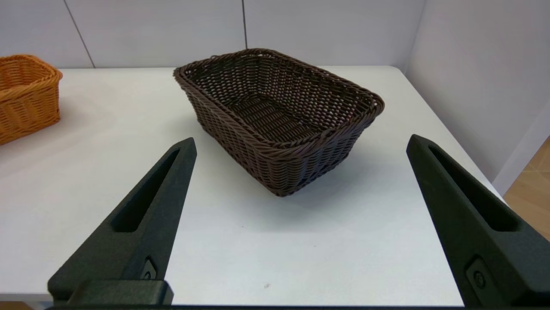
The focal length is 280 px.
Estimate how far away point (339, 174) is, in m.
0.399
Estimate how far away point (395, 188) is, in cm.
37.4
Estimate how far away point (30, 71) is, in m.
0.529
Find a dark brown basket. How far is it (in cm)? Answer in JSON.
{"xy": [279, 113], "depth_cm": 50.8}
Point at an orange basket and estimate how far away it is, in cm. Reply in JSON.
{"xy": [26, 97], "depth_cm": 46.1}
